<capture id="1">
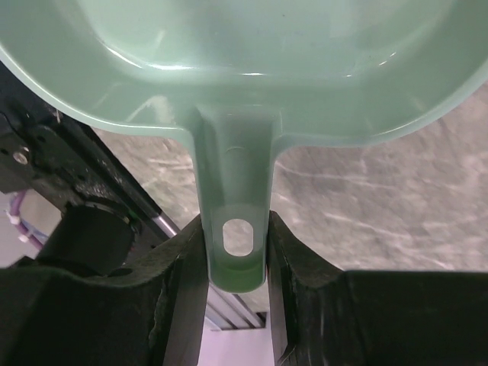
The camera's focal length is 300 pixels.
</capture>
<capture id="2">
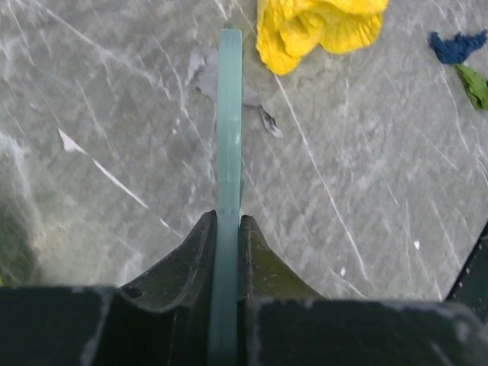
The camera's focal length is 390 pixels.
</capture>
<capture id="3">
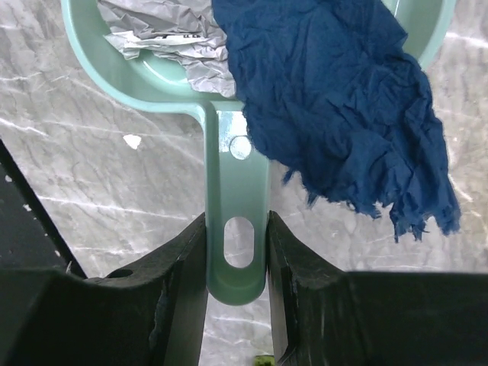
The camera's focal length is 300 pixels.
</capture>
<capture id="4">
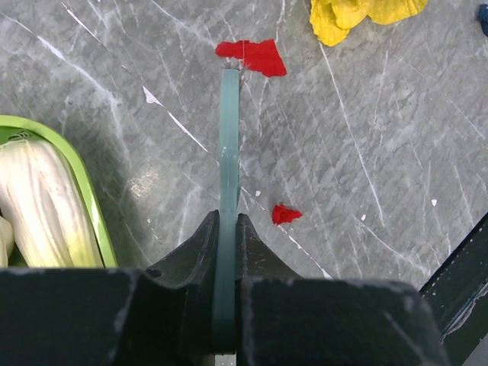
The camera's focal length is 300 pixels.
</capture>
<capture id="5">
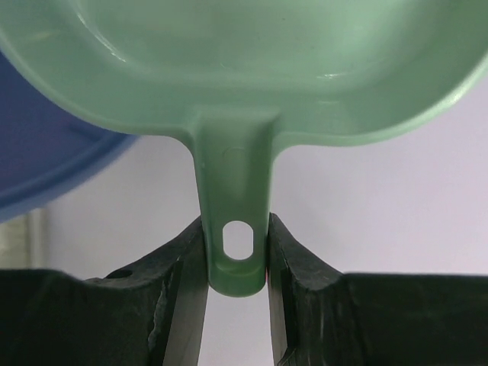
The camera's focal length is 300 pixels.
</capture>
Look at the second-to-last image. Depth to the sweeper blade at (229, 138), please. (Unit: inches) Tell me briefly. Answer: Depth: 6.0 inches.
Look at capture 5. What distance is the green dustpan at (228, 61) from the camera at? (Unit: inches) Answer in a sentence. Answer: It's about 4.3 inches away.
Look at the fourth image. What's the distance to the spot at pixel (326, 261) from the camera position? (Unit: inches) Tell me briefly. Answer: Approximately 14.7 inches.
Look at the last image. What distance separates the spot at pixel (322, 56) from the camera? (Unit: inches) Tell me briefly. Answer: Approximately 4.3 inches.
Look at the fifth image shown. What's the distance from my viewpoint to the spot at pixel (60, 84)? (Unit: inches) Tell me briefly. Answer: 3.6 inches.
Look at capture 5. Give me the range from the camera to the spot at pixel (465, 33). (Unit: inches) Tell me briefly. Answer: Looks like 3.6 inches.
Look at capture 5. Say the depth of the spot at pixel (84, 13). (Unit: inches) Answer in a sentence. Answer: Its depth is about 4.0 inches.
